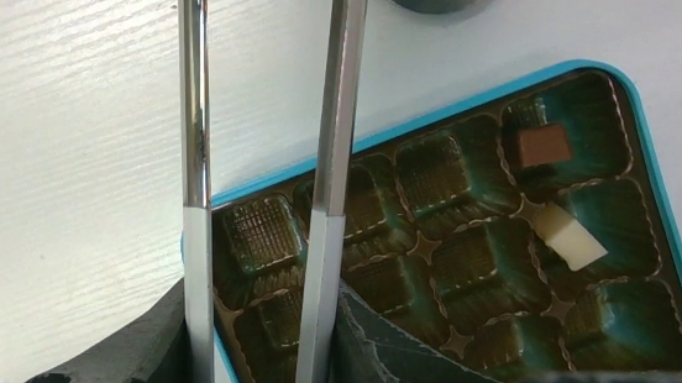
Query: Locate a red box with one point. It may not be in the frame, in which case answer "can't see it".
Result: can't see it
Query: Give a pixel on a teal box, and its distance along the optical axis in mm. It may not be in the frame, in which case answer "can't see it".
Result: (487, 261), 231 millimeters
